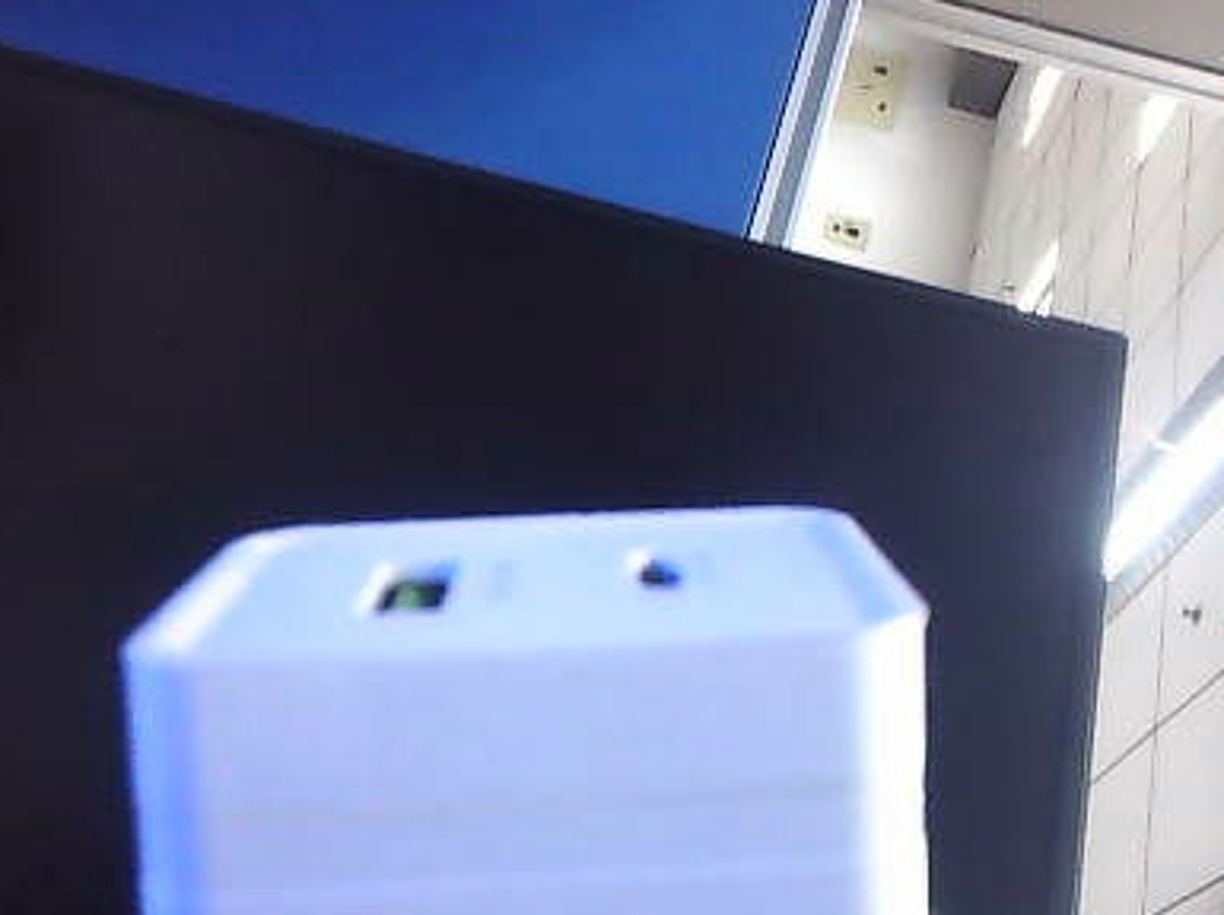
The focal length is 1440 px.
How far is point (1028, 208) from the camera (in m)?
5.212
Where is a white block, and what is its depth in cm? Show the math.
Pixel: (526, 827)
Opposite edges: (139, 832), (924, 824)
Size in pixels = sqrt((924 - 139)**2 + (832 - 824)**2) = 785 px
Physical size ~ 4.6 cm
Distance = focal length * physical size / size in pixels = 1440 * 4.6 / 785 = 8.4 cm
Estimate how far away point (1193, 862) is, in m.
3.597
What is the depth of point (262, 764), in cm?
8.3
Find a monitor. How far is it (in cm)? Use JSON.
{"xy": [313, 417], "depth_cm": 36.5}
